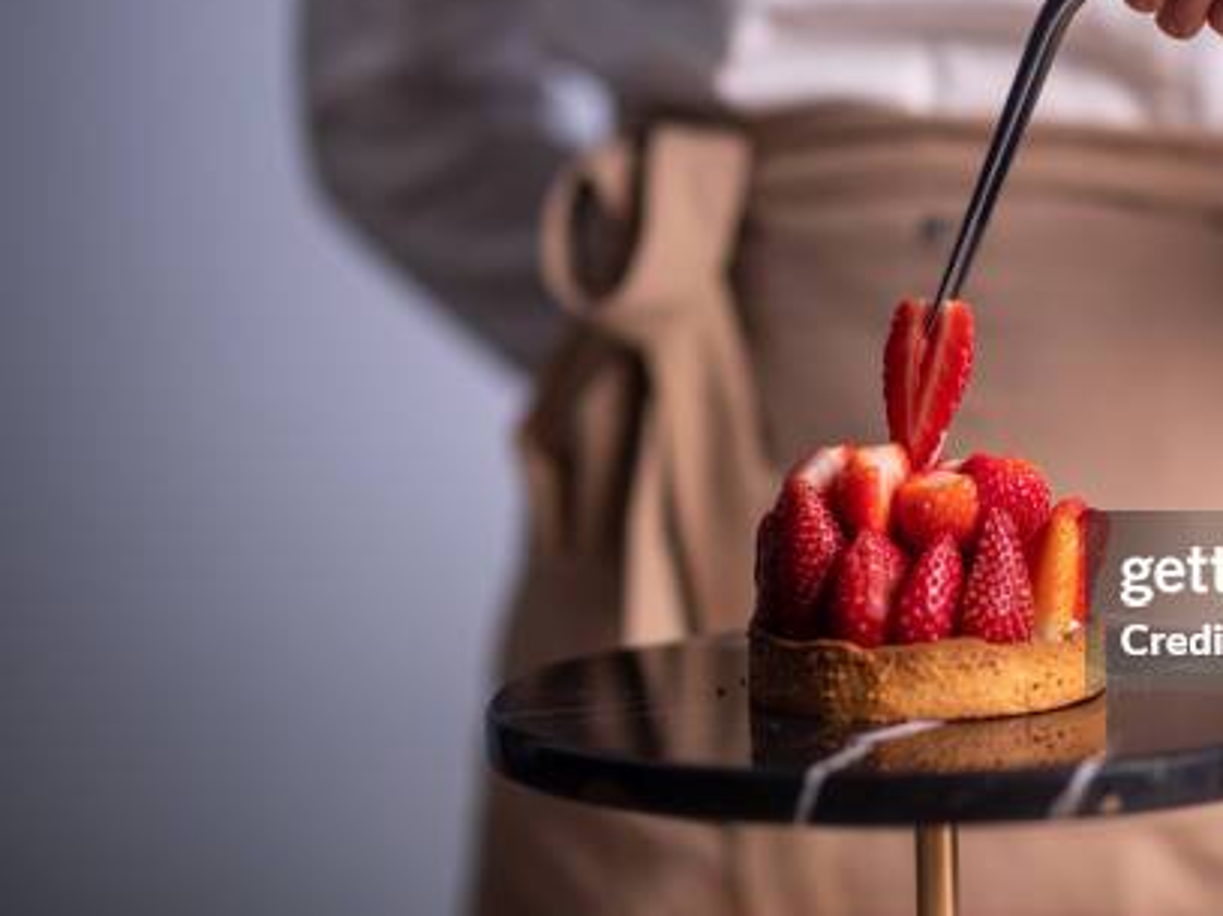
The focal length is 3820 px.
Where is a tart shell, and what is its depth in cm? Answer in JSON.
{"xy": [921, 677], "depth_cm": 85.2}
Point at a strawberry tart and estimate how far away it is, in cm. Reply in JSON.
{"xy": [924, 566], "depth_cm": 86.3}
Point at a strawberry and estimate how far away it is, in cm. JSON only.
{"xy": [927, 376], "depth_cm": 90.5}
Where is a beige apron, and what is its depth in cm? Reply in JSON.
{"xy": [1080, 382], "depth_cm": 112.3}
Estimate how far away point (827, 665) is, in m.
0.85
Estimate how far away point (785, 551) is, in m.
0.88
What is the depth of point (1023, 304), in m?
1.12
